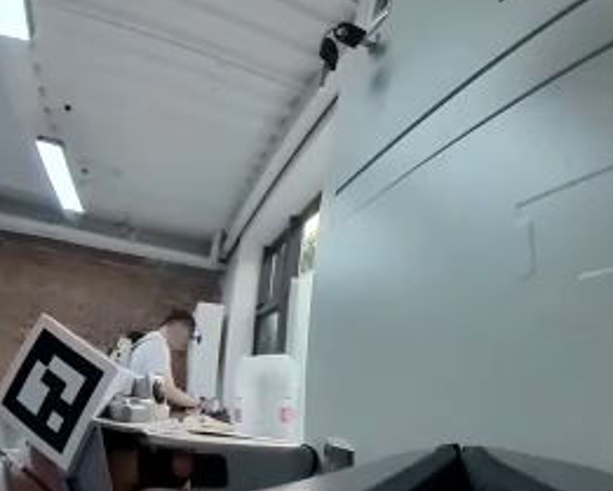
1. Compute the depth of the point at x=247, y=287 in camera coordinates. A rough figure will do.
approximately 3.94 m
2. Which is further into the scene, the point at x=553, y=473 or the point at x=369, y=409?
the point at x=369, y=409
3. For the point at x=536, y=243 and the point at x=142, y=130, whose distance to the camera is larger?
the point at x=142, y=130
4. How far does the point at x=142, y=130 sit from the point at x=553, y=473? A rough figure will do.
approximately 3.24 m
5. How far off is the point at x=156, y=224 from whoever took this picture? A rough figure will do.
approximately 4.61 m
